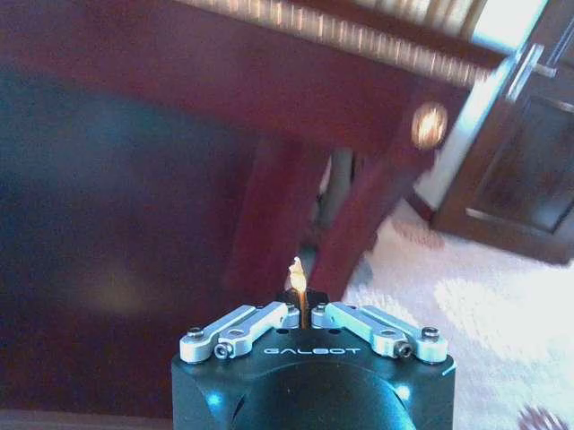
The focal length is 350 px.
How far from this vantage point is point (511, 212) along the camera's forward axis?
181.5cm

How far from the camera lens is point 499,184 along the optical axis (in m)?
1.764

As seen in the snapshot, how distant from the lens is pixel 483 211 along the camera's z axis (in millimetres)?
1819
